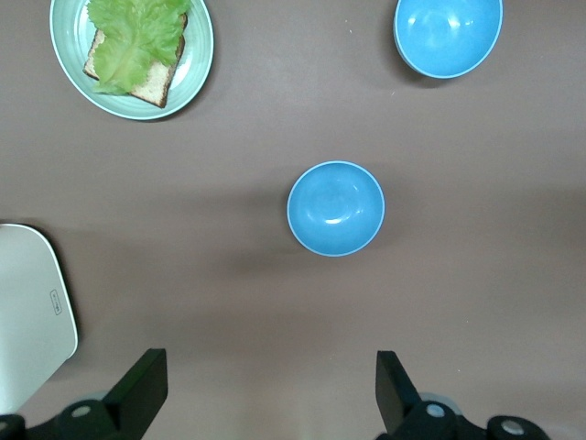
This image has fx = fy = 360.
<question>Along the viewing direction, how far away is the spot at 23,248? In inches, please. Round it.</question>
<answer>19 in.</answer>
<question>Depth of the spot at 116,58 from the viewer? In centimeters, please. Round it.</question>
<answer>44 cm.</answer>
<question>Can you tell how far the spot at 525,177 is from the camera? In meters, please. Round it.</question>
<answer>0.54 m.</answer>
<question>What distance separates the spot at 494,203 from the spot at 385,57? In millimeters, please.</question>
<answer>277 mm.</answer>
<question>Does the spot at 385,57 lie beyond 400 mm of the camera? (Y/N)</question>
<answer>Y.</answer>
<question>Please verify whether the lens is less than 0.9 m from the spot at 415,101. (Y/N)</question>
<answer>Y.</answer>
